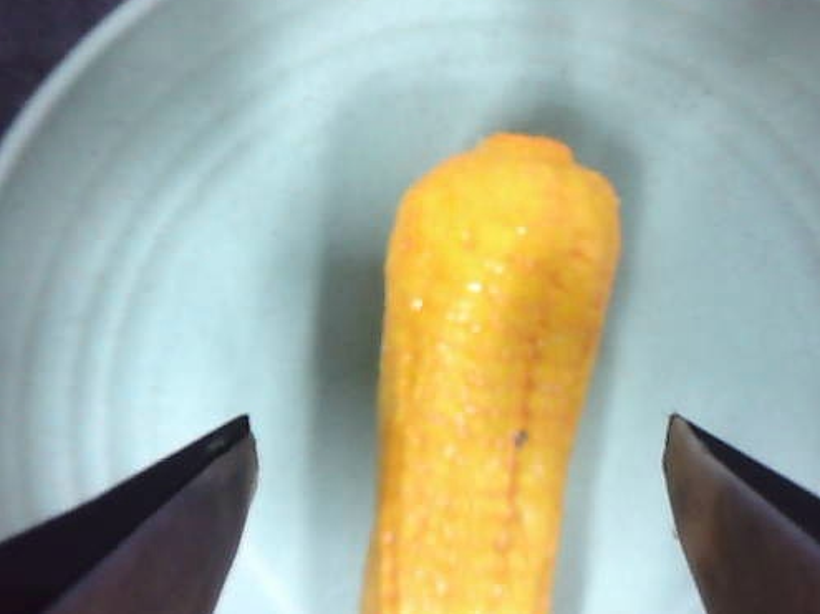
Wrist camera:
Relative to the hand, does the plate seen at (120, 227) fall on the left or right?

Left

How far must I push the gripper forward so the fingertips line up with the plate?

23mm

Compute the lateral displacement of the corn from the center of the fingertips.

Right: 5mm

in my own camera frame should I move up or down so I'm pointing straight at the plate

Up

